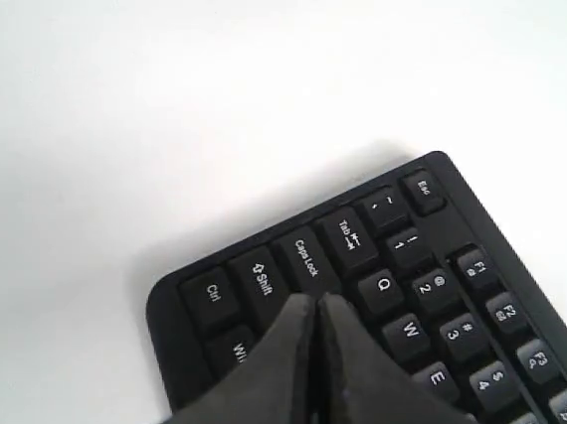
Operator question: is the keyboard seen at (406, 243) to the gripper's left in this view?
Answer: no
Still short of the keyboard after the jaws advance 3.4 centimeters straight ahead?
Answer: yes
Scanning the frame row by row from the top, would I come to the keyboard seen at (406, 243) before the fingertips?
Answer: yes
